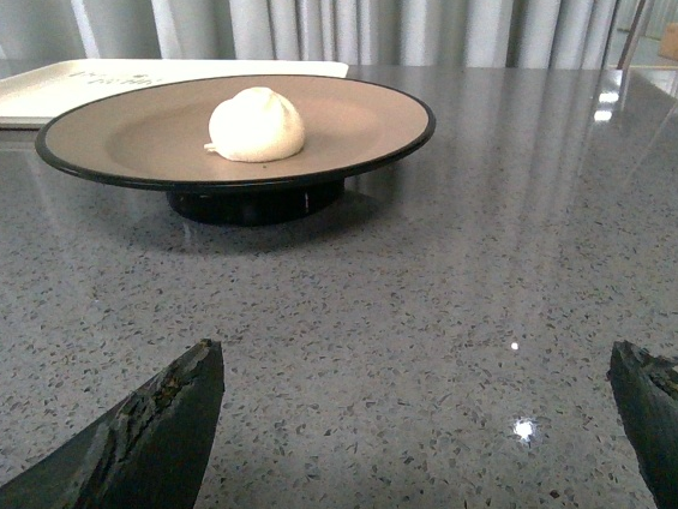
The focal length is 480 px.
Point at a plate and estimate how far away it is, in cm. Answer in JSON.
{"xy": [139, 139], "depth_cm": 29.5}
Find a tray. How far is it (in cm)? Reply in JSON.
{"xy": [22, 101], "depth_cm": 49.6}
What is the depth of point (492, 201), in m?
0.298
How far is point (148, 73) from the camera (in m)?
0.605
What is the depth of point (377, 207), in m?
0.289
